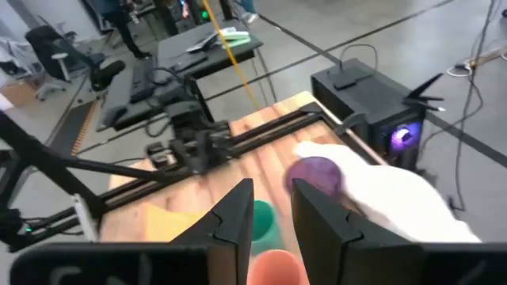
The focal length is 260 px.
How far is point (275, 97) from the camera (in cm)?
262.3
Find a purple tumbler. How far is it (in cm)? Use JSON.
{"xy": [315, 169], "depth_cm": 42.6}
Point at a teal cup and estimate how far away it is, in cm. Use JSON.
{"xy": [266, 240], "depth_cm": 38.8}
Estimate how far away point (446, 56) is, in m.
2.374
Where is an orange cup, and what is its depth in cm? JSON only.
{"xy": [277, 268], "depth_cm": 34.6}
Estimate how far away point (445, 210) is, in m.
0.348
